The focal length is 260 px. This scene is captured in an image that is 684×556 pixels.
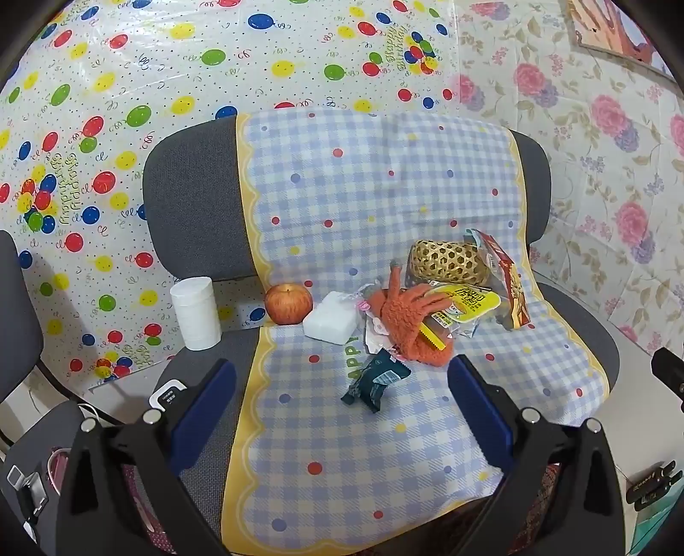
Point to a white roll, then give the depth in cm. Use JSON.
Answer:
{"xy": [195, 312], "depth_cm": 36.2}

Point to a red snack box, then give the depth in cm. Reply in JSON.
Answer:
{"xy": [506, 278], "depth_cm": 39.4}

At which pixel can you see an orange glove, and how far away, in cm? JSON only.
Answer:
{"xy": [410, 319], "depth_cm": 33.5}

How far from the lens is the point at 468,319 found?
1.097ft

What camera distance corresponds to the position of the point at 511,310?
0.379 meters

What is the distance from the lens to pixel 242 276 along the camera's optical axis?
438 mm

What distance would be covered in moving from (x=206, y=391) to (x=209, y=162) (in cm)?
39.4

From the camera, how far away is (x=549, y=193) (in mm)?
468

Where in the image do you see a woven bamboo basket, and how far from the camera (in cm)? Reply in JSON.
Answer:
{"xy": [447, 261], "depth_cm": 41.8}

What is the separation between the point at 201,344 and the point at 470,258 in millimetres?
479

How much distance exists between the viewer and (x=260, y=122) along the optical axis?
1.160 ft

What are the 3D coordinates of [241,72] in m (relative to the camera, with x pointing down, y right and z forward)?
(-0.433, -0.199, 0.368)

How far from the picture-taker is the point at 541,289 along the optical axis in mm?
489

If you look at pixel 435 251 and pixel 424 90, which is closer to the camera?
pixel 435 251

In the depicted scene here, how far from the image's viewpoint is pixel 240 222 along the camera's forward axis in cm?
38.9

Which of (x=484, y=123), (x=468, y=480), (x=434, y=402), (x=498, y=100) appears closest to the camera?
(x=468, y=480)

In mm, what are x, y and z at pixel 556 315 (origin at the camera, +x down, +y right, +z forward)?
(56, 445, 408)

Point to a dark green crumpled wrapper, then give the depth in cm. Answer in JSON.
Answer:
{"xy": [374, 380], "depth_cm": 28.3}

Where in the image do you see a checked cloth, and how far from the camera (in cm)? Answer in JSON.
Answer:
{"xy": [364, 448], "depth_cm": 25.0}

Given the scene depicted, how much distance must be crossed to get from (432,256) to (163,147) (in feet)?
1.639

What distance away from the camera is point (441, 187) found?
442mm

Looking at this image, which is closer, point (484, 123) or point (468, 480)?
point (468, 480)

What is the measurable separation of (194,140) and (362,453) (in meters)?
0.506
